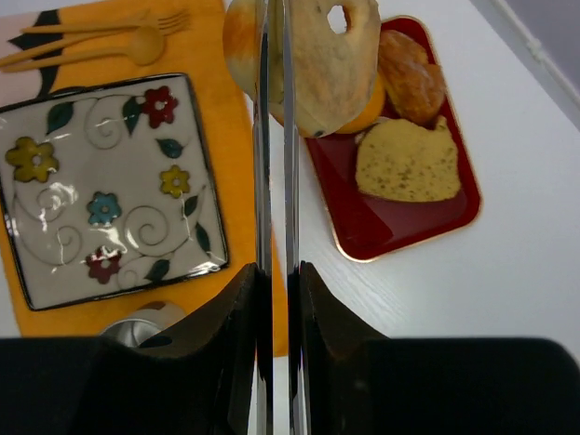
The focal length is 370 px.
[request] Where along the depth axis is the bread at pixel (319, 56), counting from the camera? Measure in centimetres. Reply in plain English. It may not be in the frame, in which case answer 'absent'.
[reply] The depth is 17.4 cm.
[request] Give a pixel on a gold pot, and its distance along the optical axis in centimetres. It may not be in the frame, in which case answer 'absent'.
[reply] absent
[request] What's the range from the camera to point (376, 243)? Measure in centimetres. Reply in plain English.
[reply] Point (376, 243) sits about 39.8 cm away.
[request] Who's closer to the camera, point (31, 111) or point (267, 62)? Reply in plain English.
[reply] Point (267, 62) is the nearer one.
